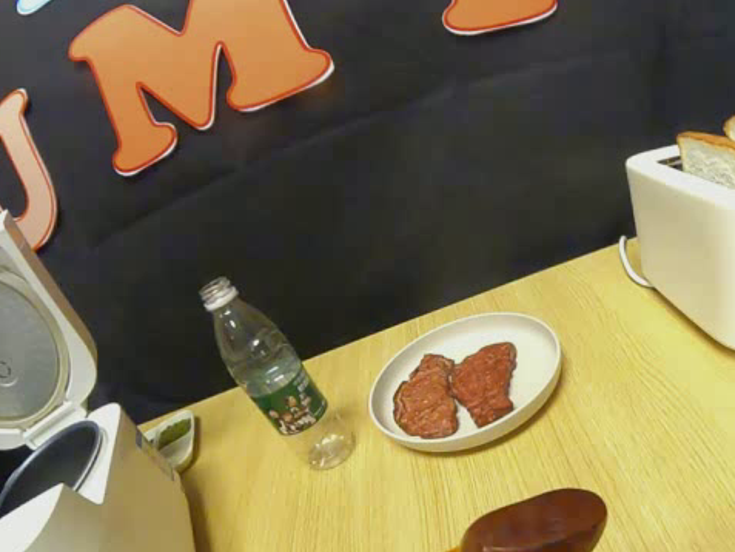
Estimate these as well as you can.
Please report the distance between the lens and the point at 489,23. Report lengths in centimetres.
56.7 centimeters
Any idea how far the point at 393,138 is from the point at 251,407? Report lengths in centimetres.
46.0 centimeters
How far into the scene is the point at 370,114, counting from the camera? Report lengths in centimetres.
63.2 centimeters
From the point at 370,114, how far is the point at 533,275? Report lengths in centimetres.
33.6 centimeters
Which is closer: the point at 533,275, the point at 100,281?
The point at 533,275
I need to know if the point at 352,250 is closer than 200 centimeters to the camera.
Yes
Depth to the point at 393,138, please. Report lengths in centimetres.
64.4 centimeters
